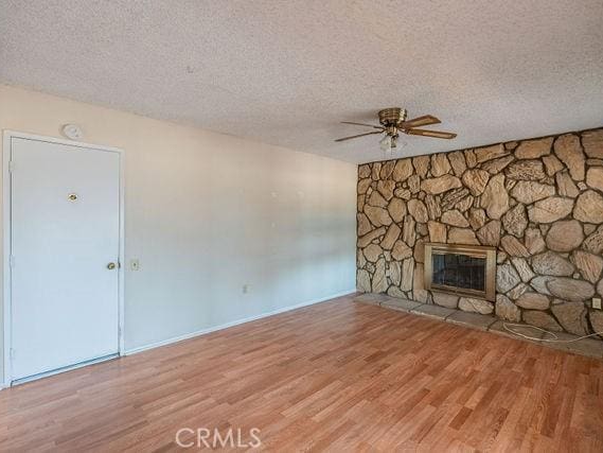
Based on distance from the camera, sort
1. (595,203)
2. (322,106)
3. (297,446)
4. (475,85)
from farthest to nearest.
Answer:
(595,203)
(322,106)
(475,85)
(297,446)

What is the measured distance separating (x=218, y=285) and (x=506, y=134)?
3.91 m

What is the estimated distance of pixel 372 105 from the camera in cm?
276

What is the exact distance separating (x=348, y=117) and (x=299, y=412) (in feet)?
8.62

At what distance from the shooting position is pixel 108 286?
307 centimetres

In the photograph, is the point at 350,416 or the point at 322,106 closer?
the point at 350,416

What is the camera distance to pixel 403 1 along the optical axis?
4.84 feet

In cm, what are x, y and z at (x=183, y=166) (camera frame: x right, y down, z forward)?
(-132, -68, 354)

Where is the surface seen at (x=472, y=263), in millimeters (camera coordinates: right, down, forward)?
(2445, 530, 4357)

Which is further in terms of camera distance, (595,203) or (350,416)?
(595,203)

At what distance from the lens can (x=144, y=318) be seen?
3299 mm

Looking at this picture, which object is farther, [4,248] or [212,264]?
[212,264]

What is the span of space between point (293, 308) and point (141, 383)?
95.2 inches

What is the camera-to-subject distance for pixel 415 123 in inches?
103

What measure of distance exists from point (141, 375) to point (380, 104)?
3176mm

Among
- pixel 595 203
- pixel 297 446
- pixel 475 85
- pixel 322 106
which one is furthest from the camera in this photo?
pixel 595 203

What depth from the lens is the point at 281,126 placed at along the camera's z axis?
11.5ft

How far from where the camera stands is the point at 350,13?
5.20 ft

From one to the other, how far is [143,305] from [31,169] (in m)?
1.56

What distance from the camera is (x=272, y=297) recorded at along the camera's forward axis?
4471mm

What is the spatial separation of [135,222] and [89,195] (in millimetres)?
452

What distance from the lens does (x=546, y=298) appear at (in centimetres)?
371

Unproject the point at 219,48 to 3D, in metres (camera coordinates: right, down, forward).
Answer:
(-0.50, -1.10, 1.95)
